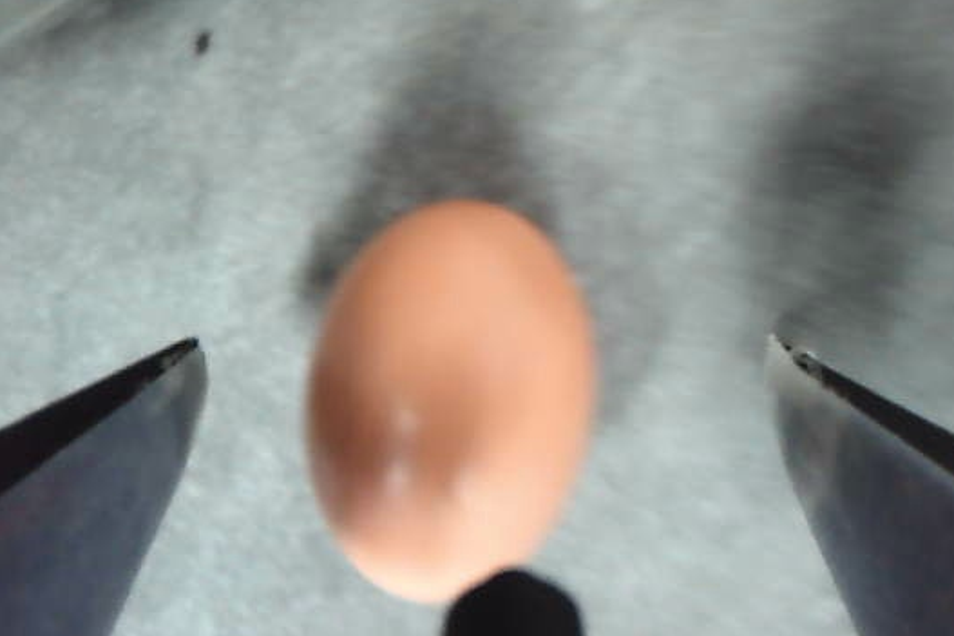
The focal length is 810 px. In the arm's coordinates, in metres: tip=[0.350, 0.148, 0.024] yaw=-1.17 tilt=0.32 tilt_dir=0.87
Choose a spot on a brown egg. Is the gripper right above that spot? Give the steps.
Brown egg: at (449, 386)
Spot straight below the gripper: (502, 361)
Error right in the picture ≈ -0.004 m
Error up in the picture ≈ 0.003 m
Picture right, in the arm's axes = (cos(yaw), sin(yaw)) = (cos(-1.17), sin(-1.17)) = (0.390, -0.921)
Picture up, in the arm's axes = (-sin(yaw), cos(yaw)) = (0.921, 0.390)
Move = error right × picture right + error up × picture up = -0.004 × (0.390, -0.921) + 0.003 × (0.921, 0.390) = (0.001, 0.005) m
New position = tip + move = (0.350, 0.148) + (0.001, 0.005) = (0.351, 0.153) m
Distance to move = √(0.001² + 0.005²) = 0.005 m
Lined up (within 0.02 m)? 0.005 < 0.02, so yes
